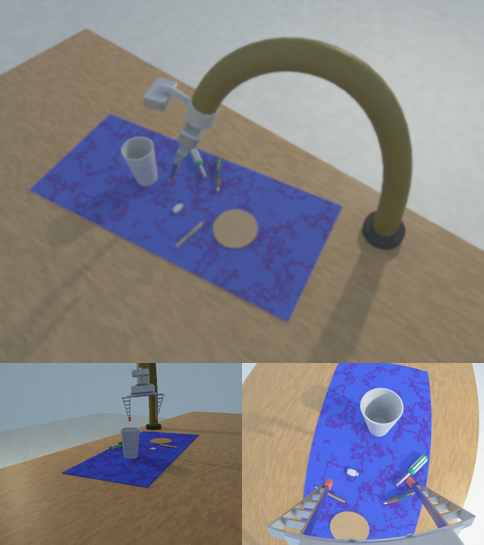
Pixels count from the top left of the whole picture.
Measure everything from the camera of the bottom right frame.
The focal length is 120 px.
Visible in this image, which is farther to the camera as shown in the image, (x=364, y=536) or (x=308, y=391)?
(x=308, y=391)

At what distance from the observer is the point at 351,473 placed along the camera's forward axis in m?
0.286

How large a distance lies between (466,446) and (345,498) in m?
0.377

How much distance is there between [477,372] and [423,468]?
219.1 centimetres

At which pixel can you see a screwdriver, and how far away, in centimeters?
(414, 468), 26.7 centimeters

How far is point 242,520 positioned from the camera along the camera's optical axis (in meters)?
0.299

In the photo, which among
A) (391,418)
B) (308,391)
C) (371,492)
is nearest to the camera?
(391,418)

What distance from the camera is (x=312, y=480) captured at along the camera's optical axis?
29.7 centimetres

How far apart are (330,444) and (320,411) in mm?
106

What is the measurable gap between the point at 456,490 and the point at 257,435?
669 mm

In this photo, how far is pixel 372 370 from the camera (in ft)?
1.079

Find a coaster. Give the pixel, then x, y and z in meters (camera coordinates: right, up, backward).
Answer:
[349,526], at (-0.033, -0.179, -0.273)

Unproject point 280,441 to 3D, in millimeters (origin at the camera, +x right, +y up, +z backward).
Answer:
(-253, 38, -322)

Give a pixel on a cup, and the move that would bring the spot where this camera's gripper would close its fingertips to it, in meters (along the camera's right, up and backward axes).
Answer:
[381, 410], offset (0.031, 0.137, -0.099)

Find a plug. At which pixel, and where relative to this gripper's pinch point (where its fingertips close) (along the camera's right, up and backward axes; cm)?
(352,472), offset (-3.4, -0.6, -11.8)

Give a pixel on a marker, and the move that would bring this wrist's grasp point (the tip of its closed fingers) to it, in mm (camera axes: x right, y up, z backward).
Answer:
[402, 496], offset (79, -60, -95)

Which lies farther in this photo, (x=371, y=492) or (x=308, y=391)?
(x=308, y=391)

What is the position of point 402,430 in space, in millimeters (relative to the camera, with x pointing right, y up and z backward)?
(101, 60, -299)

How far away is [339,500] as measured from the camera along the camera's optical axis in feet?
0.921

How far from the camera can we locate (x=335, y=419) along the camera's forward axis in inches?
12.36

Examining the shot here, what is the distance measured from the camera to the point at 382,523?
0.895 feet

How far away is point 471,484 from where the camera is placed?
87.1cm
